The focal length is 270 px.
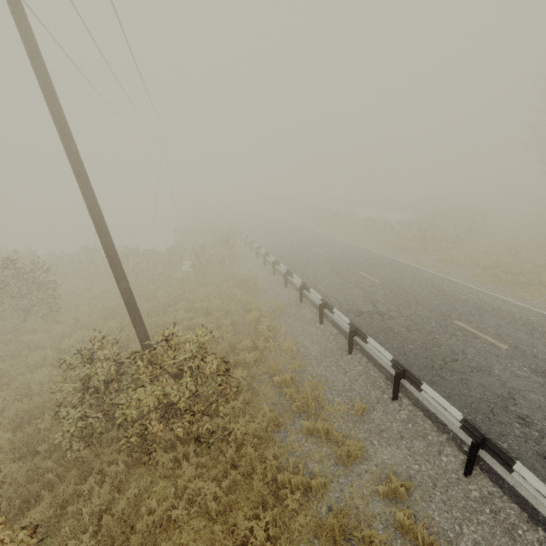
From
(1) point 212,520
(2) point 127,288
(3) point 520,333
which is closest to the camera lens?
(1) point 212,520

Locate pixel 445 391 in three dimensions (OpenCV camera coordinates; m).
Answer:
(4.31, 2.95, 6.81)

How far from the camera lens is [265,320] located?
1038cm

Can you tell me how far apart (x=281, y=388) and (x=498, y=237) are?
73.4ft

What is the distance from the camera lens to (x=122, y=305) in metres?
12.7

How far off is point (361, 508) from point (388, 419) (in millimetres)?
2137

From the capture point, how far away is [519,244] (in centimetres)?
1880

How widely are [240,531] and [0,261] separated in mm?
13829

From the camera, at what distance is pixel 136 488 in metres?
4.93

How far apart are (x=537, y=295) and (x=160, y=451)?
1509 centimetres

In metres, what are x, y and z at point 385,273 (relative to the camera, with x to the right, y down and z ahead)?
(6.00, 0.02, 14.60)

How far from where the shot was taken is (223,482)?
17.1ft

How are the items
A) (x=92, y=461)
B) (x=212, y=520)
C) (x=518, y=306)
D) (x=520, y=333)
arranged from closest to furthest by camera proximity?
(x=212, y=520), (x=92, y=461), (x=520, y=333), (x=518, y=306)

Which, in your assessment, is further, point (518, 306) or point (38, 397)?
point (518, 306)

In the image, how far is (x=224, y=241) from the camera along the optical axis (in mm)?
19562

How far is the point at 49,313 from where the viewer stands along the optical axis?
12.5 m

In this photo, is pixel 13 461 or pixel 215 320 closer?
pixel 13 461

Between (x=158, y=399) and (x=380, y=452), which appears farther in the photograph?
(x=158, y=399)
